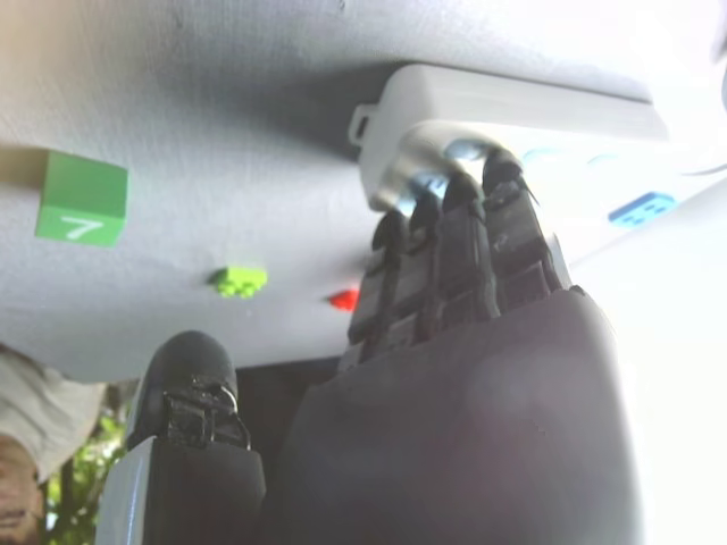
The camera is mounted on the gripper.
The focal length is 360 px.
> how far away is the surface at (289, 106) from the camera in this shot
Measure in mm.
Depth: 205 mm.
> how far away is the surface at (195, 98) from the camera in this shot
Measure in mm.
Depth: 184 mm.
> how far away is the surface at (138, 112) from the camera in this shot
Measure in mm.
Depth: 184 mm.
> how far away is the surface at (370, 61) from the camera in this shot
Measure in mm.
Depth: 189 mm.
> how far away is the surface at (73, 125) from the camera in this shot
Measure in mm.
Depth: 180 mm.
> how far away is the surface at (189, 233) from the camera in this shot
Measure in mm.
Depth: 303 mm.
